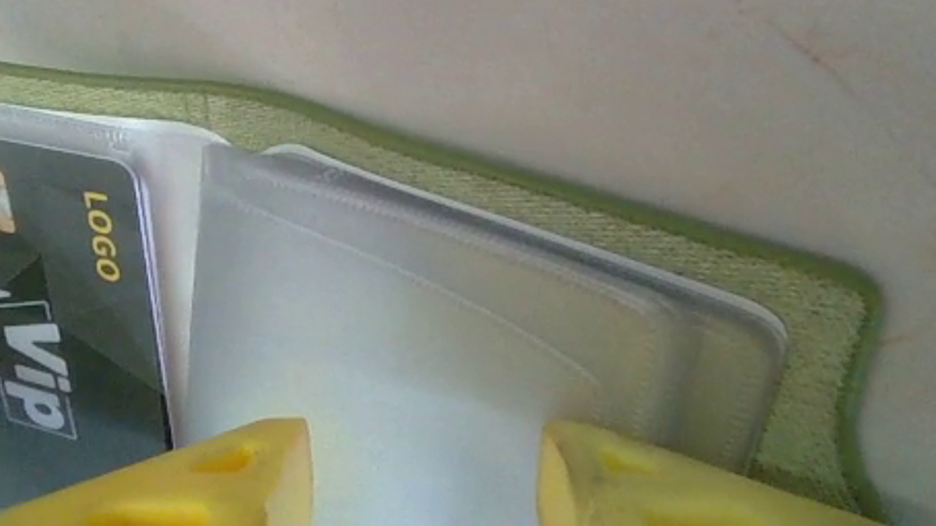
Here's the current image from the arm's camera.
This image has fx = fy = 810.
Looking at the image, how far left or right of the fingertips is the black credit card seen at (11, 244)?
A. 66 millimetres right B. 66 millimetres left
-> B
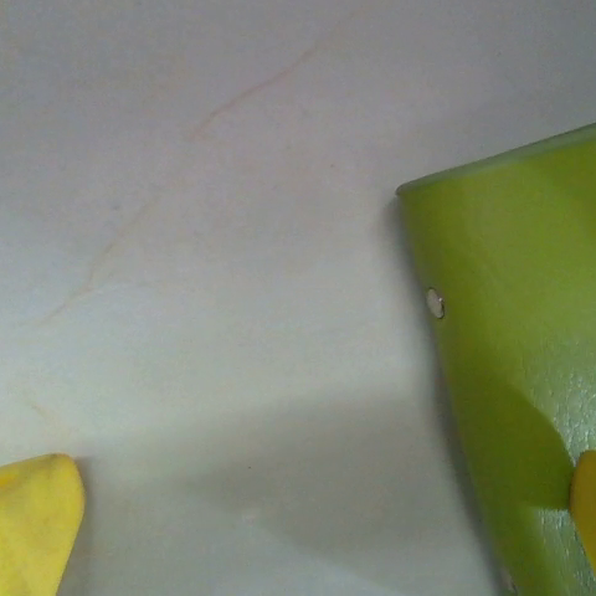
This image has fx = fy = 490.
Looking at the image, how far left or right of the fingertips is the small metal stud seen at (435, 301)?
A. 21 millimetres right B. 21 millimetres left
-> A
